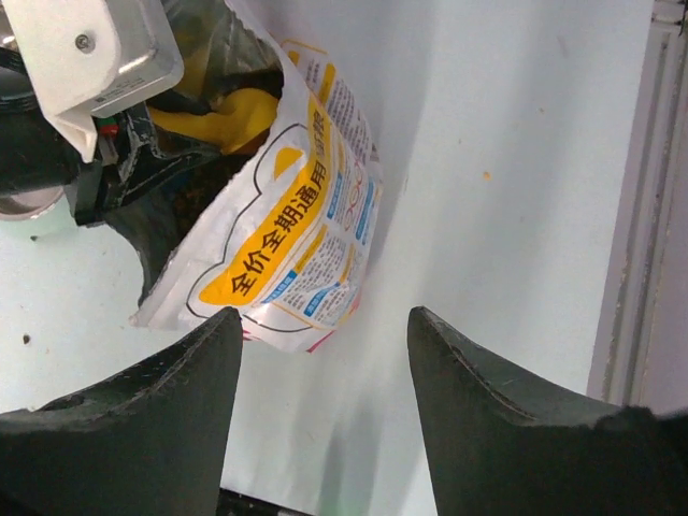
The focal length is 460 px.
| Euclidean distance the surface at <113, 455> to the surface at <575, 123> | 0.62 meters |
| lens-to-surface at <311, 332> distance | 0.40 meters |
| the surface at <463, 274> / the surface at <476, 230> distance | 0.05 meters |
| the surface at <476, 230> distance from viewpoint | 0.54 meters |
